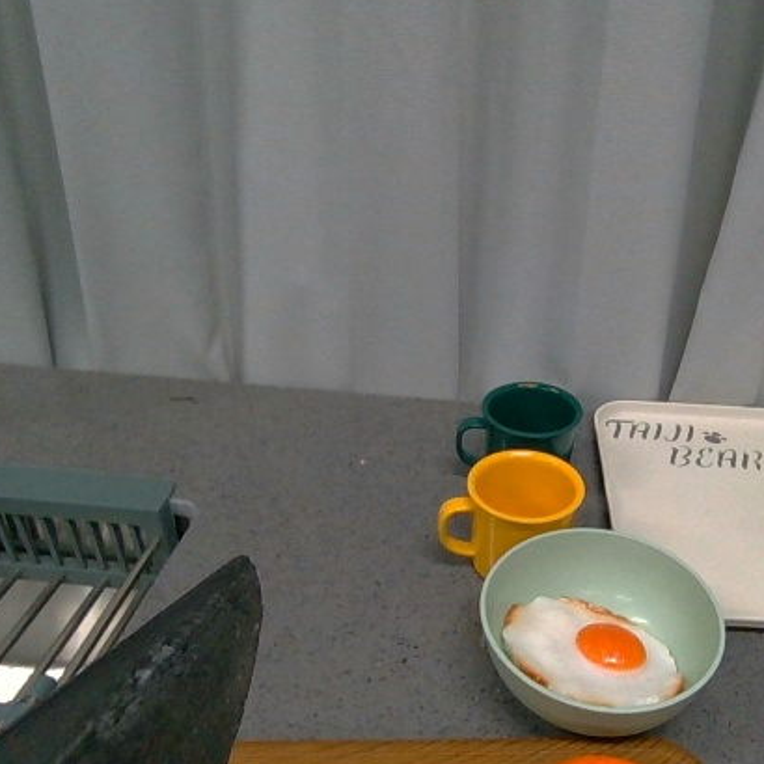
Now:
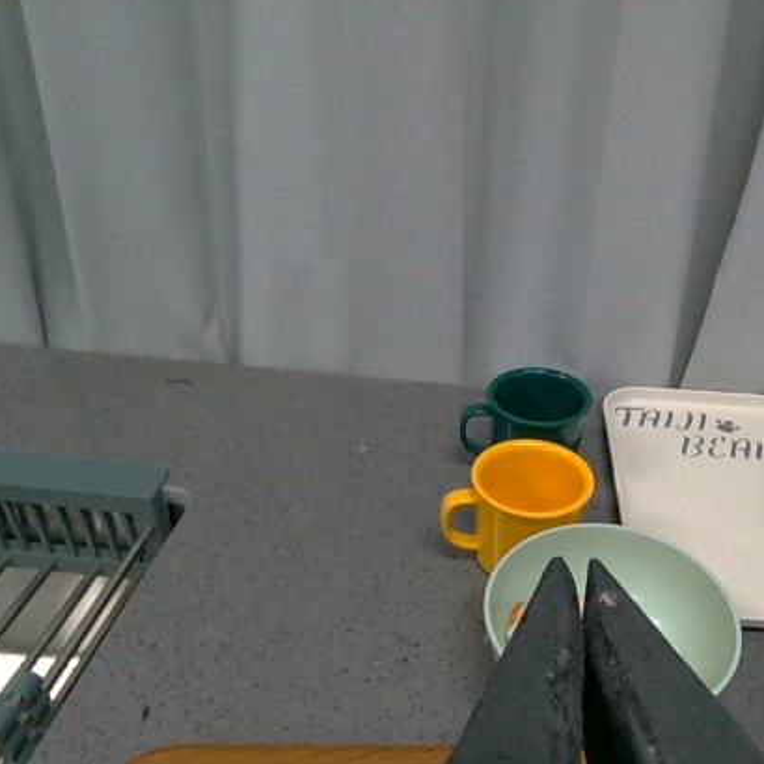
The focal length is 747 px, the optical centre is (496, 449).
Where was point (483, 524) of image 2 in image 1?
[479, 531]
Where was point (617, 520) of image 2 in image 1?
[608, 526]
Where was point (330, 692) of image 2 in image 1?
[333, 691]
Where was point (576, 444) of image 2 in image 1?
[568, 455]
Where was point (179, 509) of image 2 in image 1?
[186, 521]
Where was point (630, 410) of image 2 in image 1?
[621, 423]
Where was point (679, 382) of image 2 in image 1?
[667, 396]
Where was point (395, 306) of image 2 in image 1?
[393, 324]
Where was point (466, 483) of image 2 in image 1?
[462, 492]
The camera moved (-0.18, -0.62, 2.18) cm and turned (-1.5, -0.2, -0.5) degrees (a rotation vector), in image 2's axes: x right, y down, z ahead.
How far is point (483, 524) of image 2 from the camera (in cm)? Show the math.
Match in image 1: (479, 531)
Lens distortion: small
Without the rotation = (479, 531) rotated by (1.5, 0.2, 0.5) degrees = (481, 511)
Disparity in y = 511 − 524 = -13 px
Pixels from centre = 511 − 449 = 62 px
Depth = (focal length × move down − pixels from centre × move ahead) / disparity = (747 × (-0.62) − 62 × 2.18) / (-13) = (-463.14 − 135.16) / (-13) = -598.3 / (-13) = 46.0 cm
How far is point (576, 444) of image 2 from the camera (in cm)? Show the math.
Match in image 1: (568, 455)
Lens distortion: small
Without the rotation = (568, 455) rotated by (1.5, 0.2, 0.5) degrees = (571, 436)
Disparity in y = 436 − 444 = -8 px, too small to triangulate
Depth ≈ 54.7 cm
